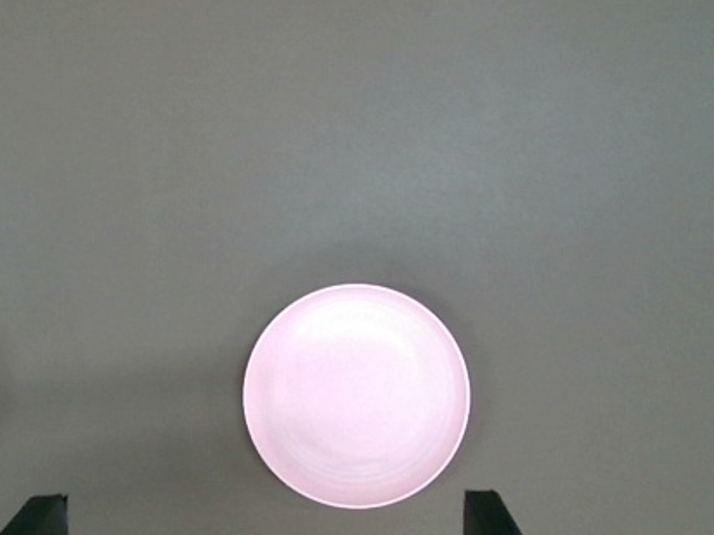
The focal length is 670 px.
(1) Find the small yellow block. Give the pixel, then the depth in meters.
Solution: no small yellow block in view
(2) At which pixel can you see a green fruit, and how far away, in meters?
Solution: not in this picture
(3) pink plate visible? (Y/N)
Solution: Y
